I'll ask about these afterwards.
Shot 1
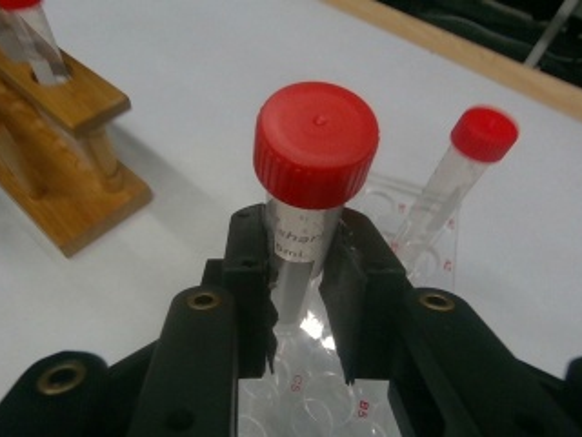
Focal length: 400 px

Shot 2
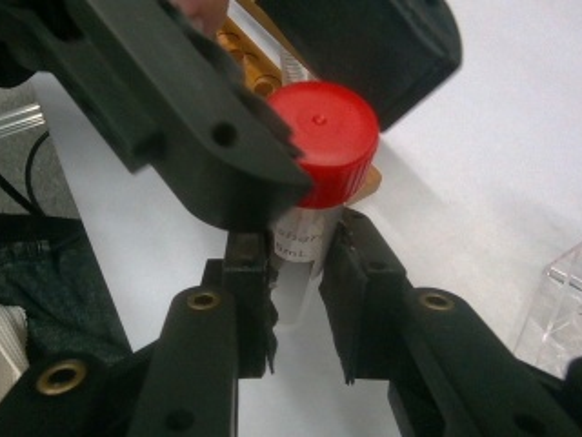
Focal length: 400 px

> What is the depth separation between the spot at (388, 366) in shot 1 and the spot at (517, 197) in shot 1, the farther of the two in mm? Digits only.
232
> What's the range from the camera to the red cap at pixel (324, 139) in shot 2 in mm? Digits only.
53
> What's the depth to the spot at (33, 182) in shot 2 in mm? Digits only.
999
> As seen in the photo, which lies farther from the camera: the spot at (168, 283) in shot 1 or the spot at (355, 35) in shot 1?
spot at (355, 35) in shot 1
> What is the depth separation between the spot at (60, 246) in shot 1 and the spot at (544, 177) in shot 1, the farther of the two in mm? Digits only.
111
